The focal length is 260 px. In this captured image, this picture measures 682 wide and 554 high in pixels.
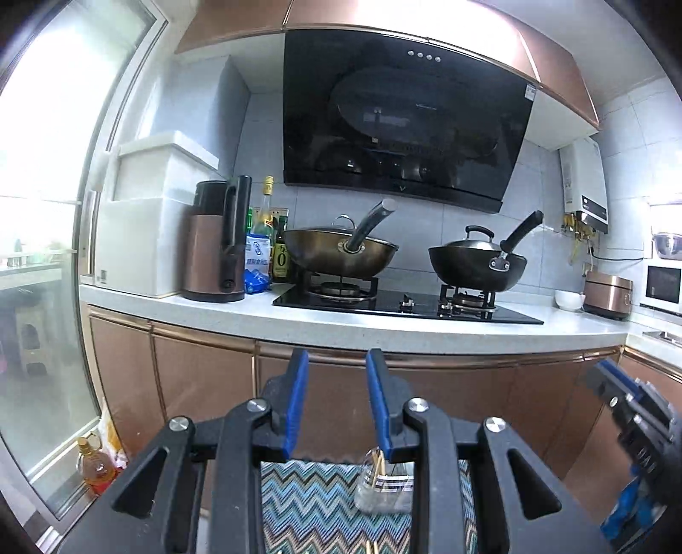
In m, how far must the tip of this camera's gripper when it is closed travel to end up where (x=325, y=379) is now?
0.36

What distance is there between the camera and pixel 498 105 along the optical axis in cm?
60.5

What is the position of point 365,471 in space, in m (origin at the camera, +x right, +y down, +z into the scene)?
(0.049, 0.323, 0.375)

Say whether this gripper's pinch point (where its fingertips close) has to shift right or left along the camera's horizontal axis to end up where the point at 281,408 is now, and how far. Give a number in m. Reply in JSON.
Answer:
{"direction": "left", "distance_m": 0.018}

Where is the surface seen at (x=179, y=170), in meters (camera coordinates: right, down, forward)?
(-0.362, -0.267, 0.476)

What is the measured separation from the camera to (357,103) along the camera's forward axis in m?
0.63

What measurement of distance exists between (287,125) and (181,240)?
540mm

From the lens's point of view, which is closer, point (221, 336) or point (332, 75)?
point (221, 336)

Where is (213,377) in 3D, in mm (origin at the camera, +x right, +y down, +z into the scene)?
(-255, 186, 473)

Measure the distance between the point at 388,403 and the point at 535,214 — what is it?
20.43 inches

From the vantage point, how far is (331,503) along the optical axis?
0.37 m

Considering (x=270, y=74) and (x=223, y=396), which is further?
(x=270, y=74)

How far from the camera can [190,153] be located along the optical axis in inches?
18.99

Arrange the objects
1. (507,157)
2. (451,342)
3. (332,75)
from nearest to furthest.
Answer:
(451,342) < (332,75) < (507,157)

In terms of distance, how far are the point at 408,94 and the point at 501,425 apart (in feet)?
2.74

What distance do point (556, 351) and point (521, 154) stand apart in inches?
40.24

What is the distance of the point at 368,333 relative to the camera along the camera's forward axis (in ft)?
1.48

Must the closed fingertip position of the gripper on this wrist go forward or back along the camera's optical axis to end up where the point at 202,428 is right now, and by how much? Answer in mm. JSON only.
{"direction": "back", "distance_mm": 63}

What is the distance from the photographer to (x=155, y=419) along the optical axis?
0.50 meters

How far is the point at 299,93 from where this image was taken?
66.9 cm

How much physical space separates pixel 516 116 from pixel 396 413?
1043 millimetres

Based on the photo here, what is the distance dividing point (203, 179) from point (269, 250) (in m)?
0.28

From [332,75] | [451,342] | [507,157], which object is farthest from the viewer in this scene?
[507,157]

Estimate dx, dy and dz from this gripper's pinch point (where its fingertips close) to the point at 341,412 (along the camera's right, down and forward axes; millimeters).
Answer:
(7, 214, 349)

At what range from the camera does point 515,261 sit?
57.1cm

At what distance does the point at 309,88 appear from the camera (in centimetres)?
65.6

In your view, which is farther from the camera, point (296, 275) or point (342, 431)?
point (296, 275)
